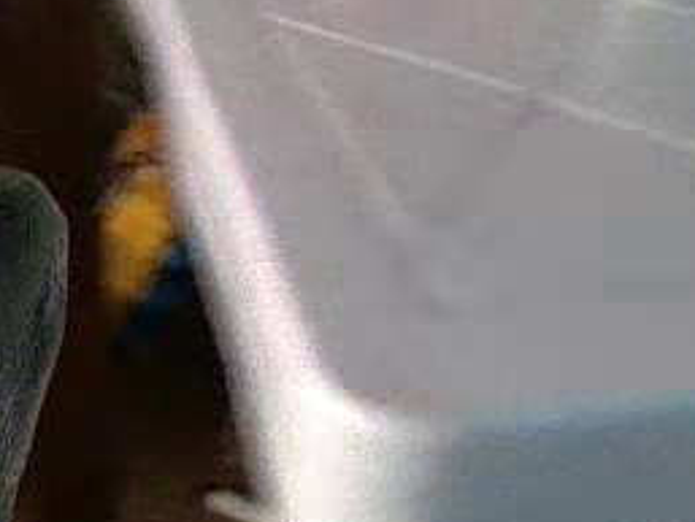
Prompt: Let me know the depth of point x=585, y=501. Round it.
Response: 21 cm.

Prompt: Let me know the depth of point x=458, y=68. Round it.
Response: 34 cm.

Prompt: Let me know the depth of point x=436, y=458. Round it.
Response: 20 cm.

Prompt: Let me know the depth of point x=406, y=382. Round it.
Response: 20 cm.

